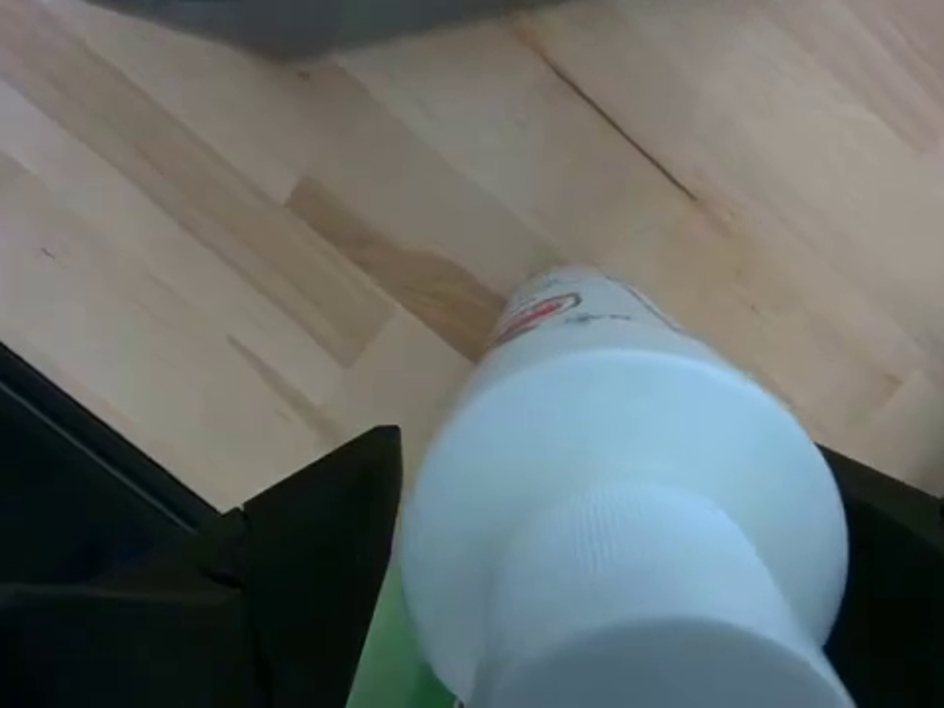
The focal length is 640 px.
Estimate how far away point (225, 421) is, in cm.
21.1
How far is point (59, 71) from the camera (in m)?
0.192
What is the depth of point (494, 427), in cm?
6.4
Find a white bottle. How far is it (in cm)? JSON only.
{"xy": [626, 522], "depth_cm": 5.4}
